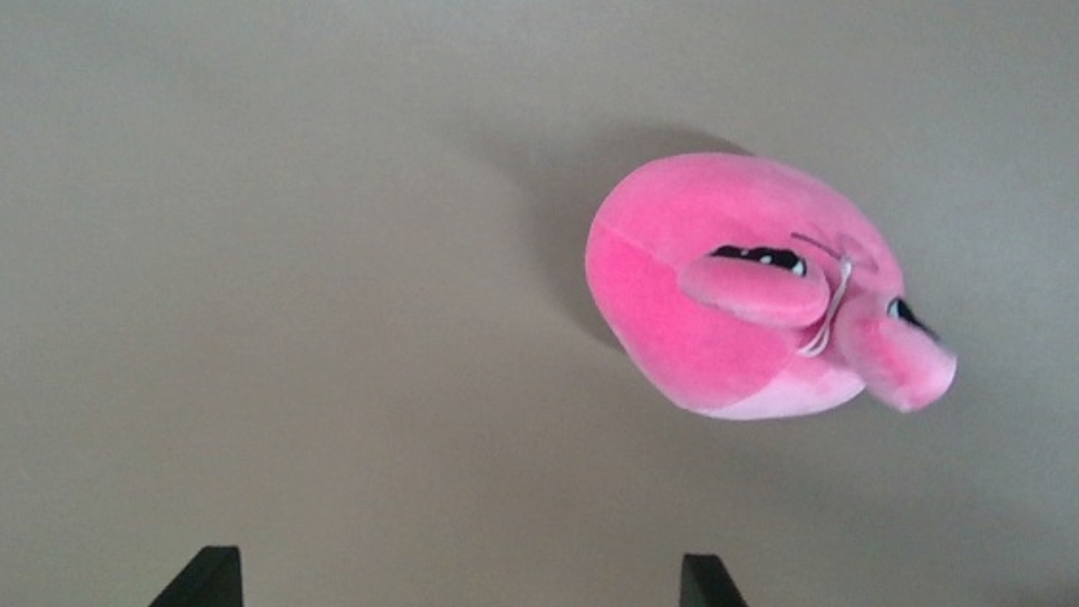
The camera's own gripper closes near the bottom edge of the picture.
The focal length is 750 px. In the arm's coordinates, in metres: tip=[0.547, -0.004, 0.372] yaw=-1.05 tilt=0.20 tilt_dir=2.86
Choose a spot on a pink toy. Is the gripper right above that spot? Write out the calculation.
Pink toy: pixel (747, 289)
Going straight down, the gripper lands at: (567, 292)
Error right in the image: about 0.087 m
Error up in the image: about 0.038 m
Image right, in the arm's axes = (cos(yaw), sin(yaw)) = (cos(-1.05), sin(-1.05)) = (0.498, -0.867)
Image up, in the arm's axes = (-sin(yaw), cos(yaw)) = (0.867, 0.498)
Move = error right * image right + error up * image up = 0.087 * (0.498, -0.867) + 0.038 * (0.867, 0.498) = (0.076, -0.057) m
Goal = tip + move = (0.547, -0.004) + (0.076, -0.057) = (0.623, -0.061) m
Length of the move = sqrt(0.076^2 + (-0.057)^2) = 0.095 m
Lined up (within 0.02 m)? 0.095 >= 0.02, so no
